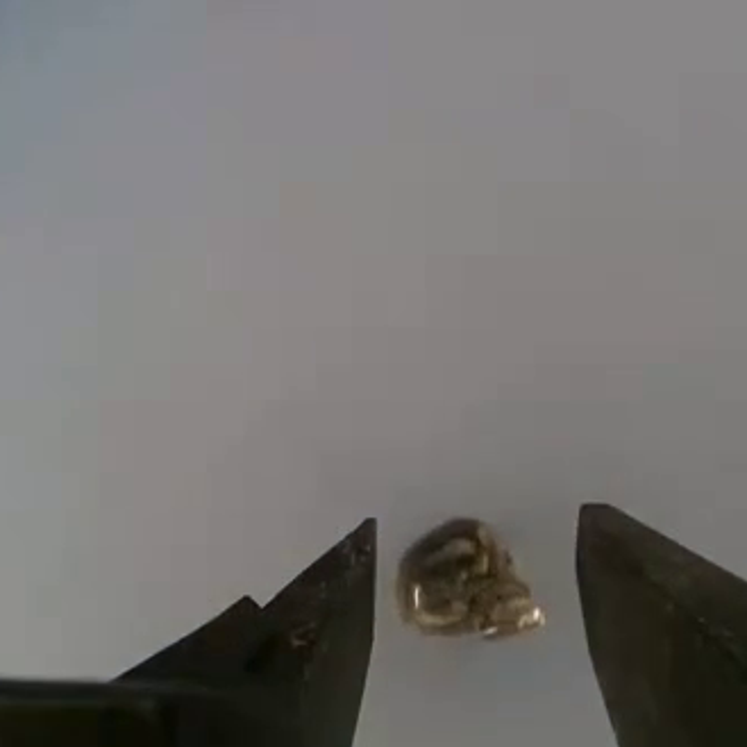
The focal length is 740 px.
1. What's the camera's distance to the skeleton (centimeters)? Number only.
13.4
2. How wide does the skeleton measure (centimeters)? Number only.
2.2
